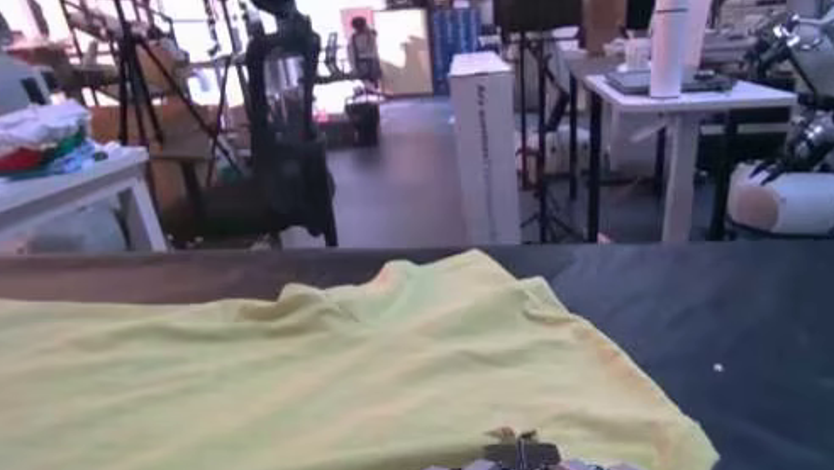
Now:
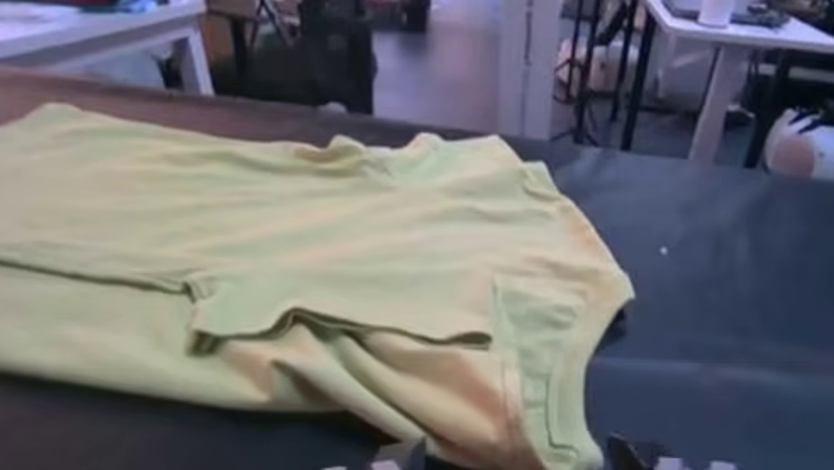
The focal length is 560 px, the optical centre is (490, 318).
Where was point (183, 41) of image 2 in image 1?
[127, 192]
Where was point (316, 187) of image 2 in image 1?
[266, 354]
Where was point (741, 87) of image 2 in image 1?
[695, 150]
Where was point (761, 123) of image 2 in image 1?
[720, 180]
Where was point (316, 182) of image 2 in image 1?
[266, 346]
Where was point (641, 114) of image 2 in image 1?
[602, 190]
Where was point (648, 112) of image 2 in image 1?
[606, 186]
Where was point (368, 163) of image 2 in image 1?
[329, 312]
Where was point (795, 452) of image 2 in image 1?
out of view
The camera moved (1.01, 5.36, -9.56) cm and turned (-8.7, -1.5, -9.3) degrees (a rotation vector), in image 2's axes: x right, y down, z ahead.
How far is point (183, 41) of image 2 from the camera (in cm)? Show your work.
Match in image 1: (127, 192)
Lens distortion: small
Without the rotation = (127, 192) rotated by (8.7, 1.5, 9.3) degrees = (161, 43)
Disparity in x = 161 - 183 = -22 px
Pixels from centre = 161 - 490 = -329 px
Depth = (focal length × move right - pixels from centre × move ahead) / disparity = (560 × 1.01 - (-329) × (-9.56)) / (-22) = (565.6 - 3145.24) / (-22) = -2579.64 / (-22) = 117.3 cm
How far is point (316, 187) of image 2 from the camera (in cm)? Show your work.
Match in image 1: (266, 354)
Lens distortion: small
Without the rotation = (266, 354) rotated by (8.7, 1.5, 9.3) degrees = (285, 234)
Disparity in y = 234 - 187 = 47 px
Pixels from centre = 234 - 318 = -84 px
Depth = (focal length × move down - pixels from centre × move ahead) / disparity = (560 × 5.36 - (-84) × (-9.56)) / 47 = (3001.6 - 803.04) / 47 = 2198.56 / 47 = 46.8 cm
